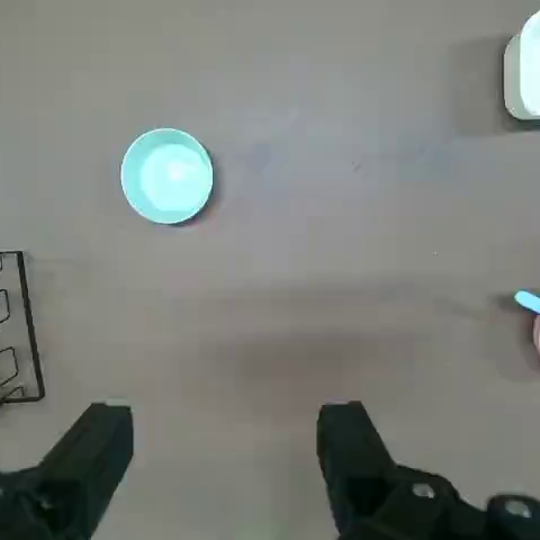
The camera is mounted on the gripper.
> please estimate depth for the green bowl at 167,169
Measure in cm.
59.4
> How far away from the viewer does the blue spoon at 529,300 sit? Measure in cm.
53.2
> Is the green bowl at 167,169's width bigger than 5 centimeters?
yes
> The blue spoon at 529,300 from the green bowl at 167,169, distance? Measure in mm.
495
